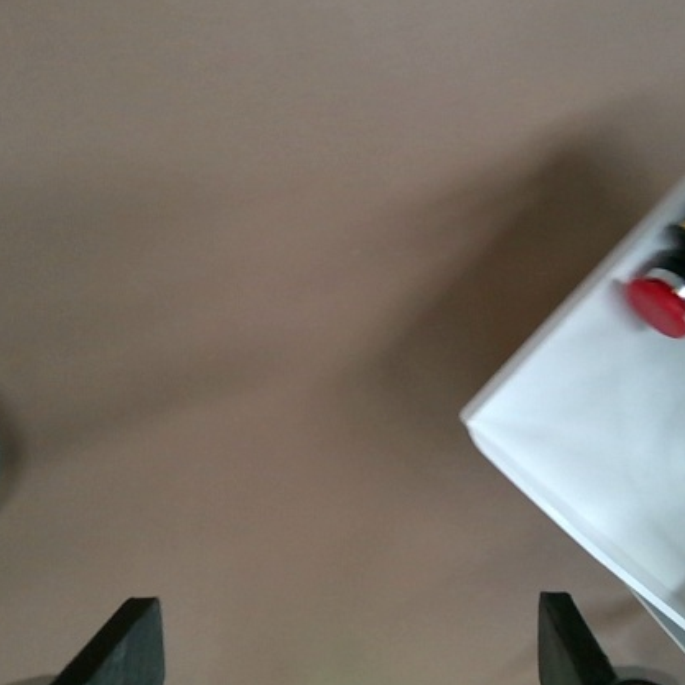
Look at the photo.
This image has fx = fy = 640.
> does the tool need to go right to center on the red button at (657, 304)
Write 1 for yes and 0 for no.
1
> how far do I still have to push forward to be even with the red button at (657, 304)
13.6 cm from the fingertips.
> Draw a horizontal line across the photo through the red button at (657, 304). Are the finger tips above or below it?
In the photo, the finger tips are below the red button at (657, 304).
